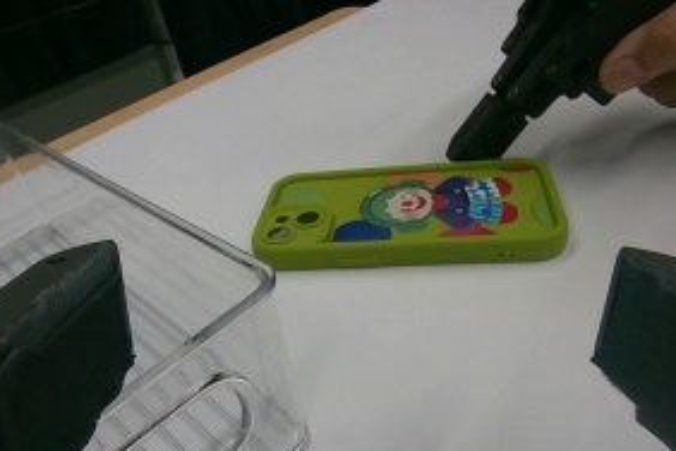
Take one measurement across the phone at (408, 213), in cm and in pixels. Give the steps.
True size: about 15.3 cm
Edge pixels: (259, 219), (563, 208)
Size in the image = sqrt((563 - 259)^2 + (219 - 208)^2) = 304 px
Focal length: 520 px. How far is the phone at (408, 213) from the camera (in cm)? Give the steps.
Distance = focal length * true size / size in the image = 520 * 15.3 / 304 = 26.2 cm
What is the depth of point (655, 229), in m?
0.246
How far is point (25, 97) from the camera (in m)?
1.686
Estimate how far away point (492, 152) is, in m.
0.288
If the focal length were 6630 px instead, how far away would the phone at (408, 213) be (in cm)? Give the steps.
Distance = focal length * true size / size in the image = 6630 * 15.3 / 304 = 333.7 cm
